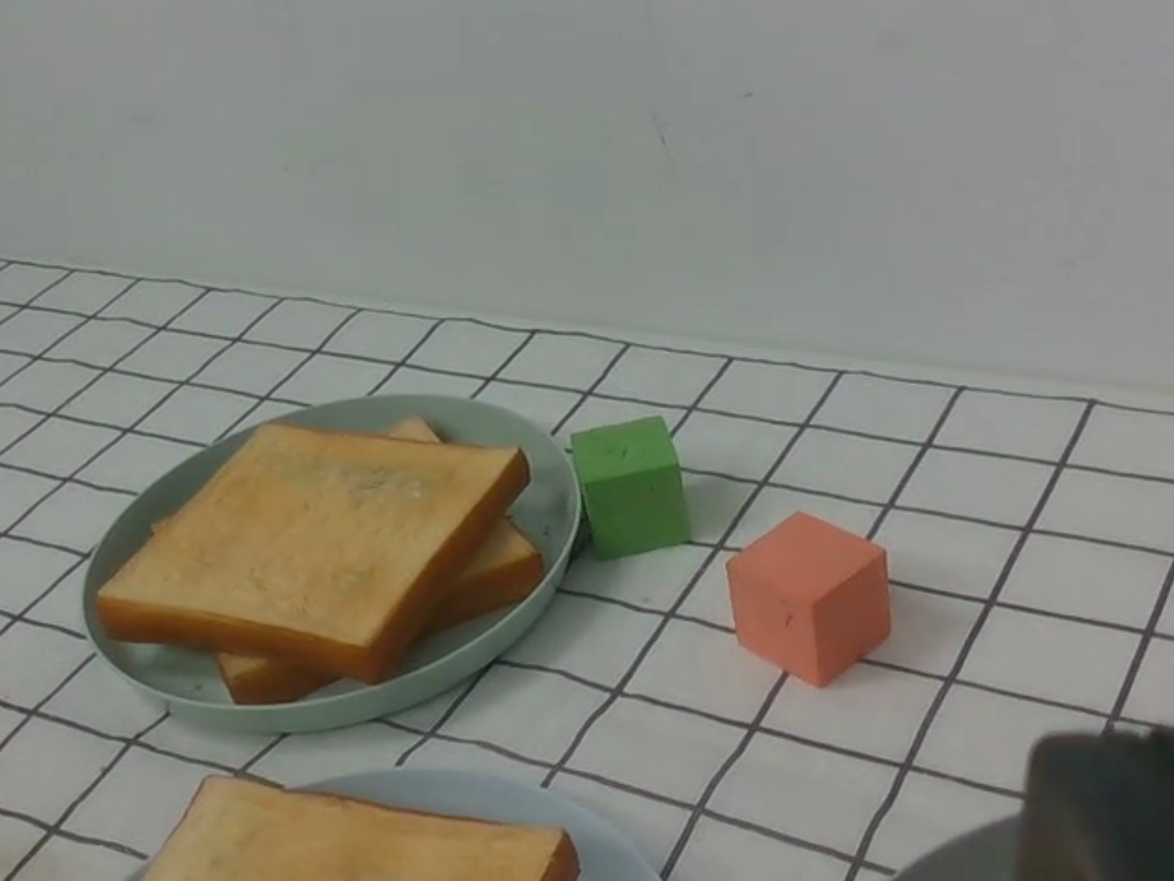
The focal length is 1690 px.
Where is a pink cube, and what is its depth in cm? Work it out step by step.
Location: (812, 571)
Edge pixels: (745, 644), (879, 548)
Size in the image = √((879 − 745)² + (644 − 548)²) = 165 px
Real size ≈ 5.3 cm
Depth = focal length × real size ÷ size in the image = 1690 × 5.3 ÷ 165 = 54.3 cm
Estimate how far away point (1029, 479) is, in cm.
59.6
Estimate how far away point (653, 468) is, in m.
0.59
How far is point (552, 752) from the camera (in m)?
0.53
